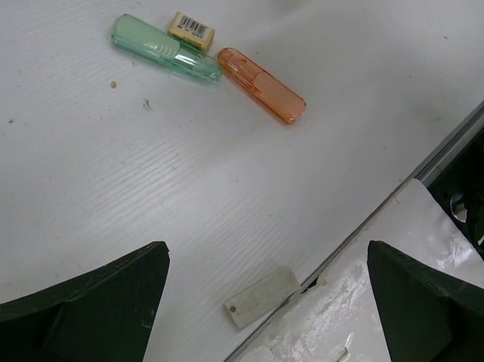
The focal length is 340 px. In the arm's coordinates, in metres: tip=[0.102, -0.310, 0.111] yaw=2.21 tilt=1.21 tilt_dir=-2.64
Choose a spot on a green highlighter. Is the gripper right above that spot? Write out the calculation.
Green highlighter: at (133, 34)
Going straight down, the gripper lands at: (224, 274)
Offset right in the picture ~ -0.080 m
Offset up in the picture ~ 0.173 m
Picture right, in the arm's axes = (cos(yaw), sin(yaw)) = (cos(2.21), sin(2.21)) = (-0.597, 0.803)
Picture up, in the arm's axes = (-sin(yaw), cos(yaw)) = (-0.803, -0.597)
Move = offset right * picture right + offset up * picture up = -0.080 * (-0.597, 0.803) + 0.173 * (-0.803, -0.597) = (-0.091, -0.168) m
New position = tip + move = (0.102, -0.310) + (-0.091, -0.168) = (0.011, -0.478) m
Length of the move = sqrt((-0.091)**2 + (-0.168)**2) = 0.191 m
Lined up (within 0.02 m)? 0.191 >= 0.02, so no
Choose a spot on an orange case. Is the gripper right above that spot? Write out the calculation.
Orange case: at (260, 84)
Going straight down, the gripper lands at: (224, 274)
Offset right in the picture ~ 0.020 m
Offset up in the picture ~ 0.154 m
Picture right, in the arm's axes = (cos(yaw), sin(yaw)) = (cos(2.21), sin(2.21)) = (-0.597, 0.803)
Picture up, in the arm's axes = (-sin(yaw), cos(yaw)) = (-0.803, -0.597)
Move = offset right * picture right + offset up * picture up = 0.020 * (-0.597, 0.803) + 0.154 * (-0.803, -0.597) = (-0.136, -0.076) m
New position = tip + move = (0.102, -0.310) + (-0.136, -0.076) = (-0.034, -0.386) m
Length of the move = sqrt((-0.136)**2 + (-0.076)**2) = 0.156 m
Lined up (within 0.02 m)? 0.156 >= 0.02, so no
